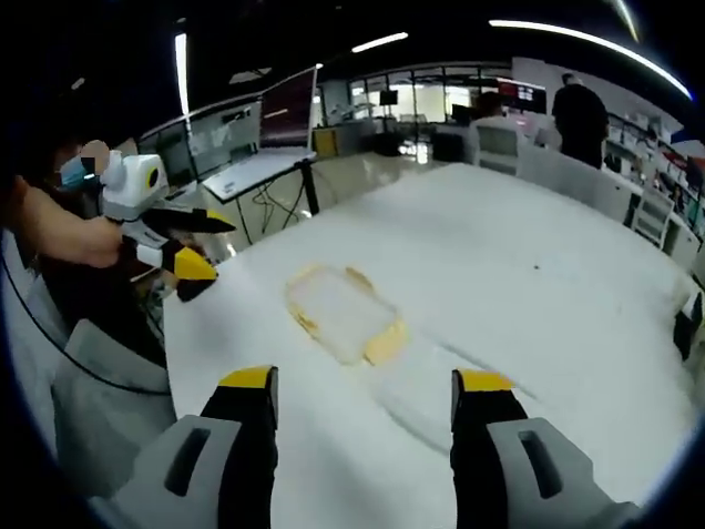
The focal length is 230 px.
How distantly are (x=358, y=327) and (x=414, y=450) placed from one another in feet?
0.554

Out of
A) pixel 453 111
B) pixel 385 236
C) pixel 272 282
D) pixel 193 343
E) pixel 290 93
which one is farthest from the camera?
pixel 453 111

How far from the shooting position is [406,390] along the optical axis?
218 millimetres

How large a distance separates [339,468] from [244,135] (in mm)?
6037

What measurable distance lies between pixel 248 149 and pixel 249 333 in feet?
19.001

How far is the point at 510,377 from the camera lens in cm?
19.8

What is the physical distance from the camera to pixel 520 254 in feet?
1.193

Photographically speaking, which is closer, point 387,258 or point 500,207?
point 387,258

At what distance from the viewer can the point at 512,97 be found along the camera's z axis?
177.7 centimetres

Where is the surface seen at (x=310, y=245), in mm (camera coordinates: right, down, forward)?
(-86, -39, 479)

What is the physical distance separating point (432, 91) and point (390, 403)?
234.58 inches

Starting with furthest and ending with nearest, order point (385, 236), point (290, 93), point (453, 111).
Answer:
point (453, 111) → point (290, 93) → point (385, 236)

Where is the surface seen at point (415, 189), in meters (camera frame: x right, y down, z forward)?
(0.191, -0.232, 0.678)

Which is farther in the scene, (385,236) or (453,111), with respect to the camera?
(453,111)

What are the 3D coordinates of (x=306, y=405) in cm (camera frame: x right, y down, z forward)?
(-5.1, 15.2, 21.8)

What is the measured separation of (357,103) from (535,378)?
6.214 meters

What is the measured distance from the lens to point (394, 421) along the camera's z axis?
0.192 meters

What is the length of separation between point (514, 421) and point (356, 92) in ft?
21.063

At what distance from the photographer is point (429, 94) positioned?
4.168 m

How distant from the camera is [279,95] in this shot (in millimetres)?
558

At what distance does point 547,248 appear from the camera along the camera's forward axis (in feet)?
1.197

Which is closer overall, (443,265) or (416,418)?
(416,418)

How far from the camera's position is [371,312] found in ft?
1.028
